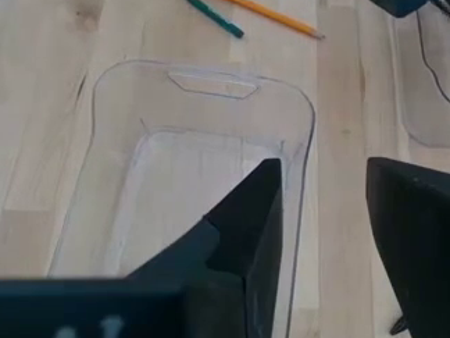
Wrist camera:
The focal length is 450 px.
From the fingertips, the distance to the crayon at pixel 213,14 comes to 42 centimeters.
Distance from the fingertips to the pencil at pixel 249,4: 42 centimeters.
